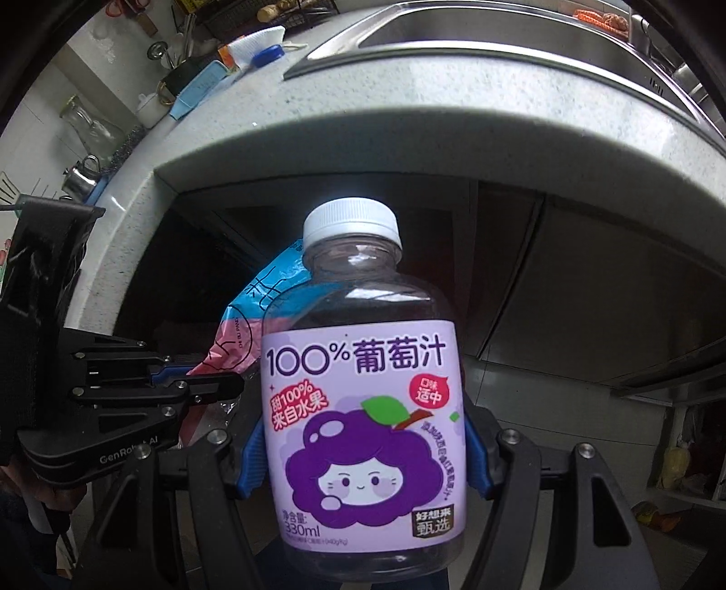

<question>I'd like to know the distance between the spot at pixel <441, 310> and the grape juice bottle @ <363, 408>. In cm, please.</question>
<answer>approx. 3.6 centimeters</answer>
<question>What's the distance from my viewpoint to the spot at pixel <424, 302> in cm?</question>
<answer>approx. 7.7 centimeters</answer>
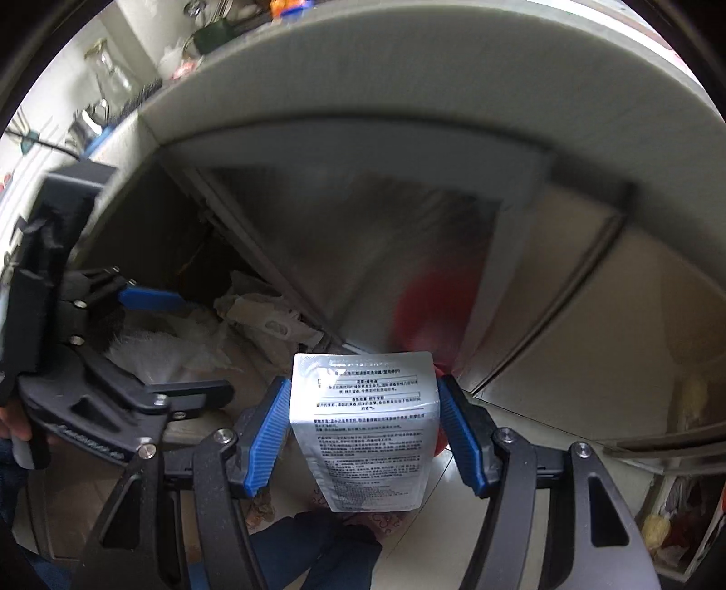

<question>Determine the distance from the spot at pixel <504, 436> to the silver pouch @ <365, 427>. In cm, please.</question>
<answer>approx. 5.3 centimeters</answer>
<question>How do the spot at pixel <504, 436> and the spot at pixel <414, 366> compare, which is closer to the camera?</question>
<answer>the spot at pixel <504, 436></answer>
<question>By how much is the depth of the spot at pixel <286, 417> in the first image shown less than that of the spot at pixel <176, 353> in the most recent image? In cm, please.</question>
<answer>29.3 centimeters</answer>
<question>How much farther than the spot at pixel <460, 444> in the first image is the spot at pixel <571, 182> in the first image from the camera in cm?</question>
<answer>approx. 2.1 centimeters</answer>
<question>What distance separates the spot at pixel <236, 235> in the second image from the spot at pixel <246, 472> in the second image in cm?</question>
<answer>approx. 32.1 centimeters</answer>
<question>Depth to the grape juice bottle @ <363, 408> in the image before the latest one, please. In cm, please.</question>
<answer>approx. 6.7 centimeters</answer>
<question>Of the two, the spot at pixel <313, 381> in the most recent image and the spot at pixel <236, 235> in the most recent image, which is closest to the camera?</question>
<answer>the spot at pixel <313, 381> in the most recent image</answer>
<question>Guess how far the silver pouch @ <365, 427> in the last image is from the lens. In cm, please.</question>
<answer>approx. 10.0 centimeters</answer>
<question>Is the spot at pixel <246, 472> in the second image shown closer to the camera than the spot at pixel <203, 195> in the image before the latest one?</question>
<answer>yes</answer>
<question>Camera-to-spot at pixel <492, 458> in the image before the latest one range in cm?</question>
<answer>approx. 6.5 centimeters</answer>
